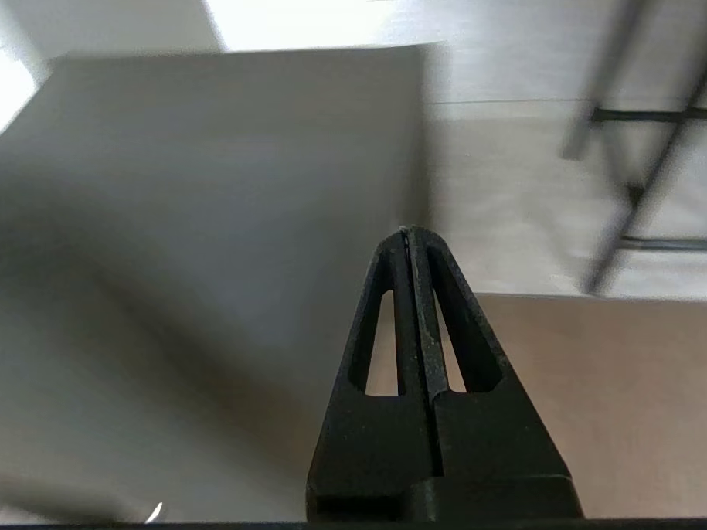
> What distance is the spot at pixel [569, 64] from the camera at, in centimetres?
134.6 cm
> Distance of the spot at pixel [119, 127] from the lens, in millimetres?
416 mm
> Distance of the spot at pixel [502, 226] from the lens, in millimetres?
1048 mm
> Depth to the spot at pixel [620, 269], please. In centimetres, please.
94.5 cm
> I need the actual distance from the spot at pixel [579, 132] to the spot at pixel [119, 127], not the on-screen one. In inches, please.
42.6 in
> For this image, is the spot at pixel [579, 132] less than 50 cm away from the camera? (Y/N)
N
